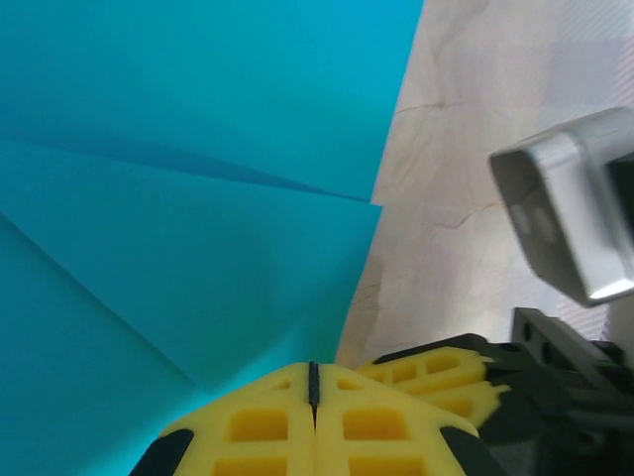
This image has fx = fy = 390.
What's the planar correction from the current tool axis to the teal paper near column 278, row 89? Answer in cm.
0.8 cm left, 6.4 cm up.

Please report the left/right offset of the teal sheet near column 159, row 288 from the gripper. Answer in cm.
3.3 cm left.

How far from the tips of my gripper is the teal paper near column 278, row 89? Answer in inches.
2.8 in.

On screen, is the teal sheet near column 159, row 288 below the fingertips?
No.

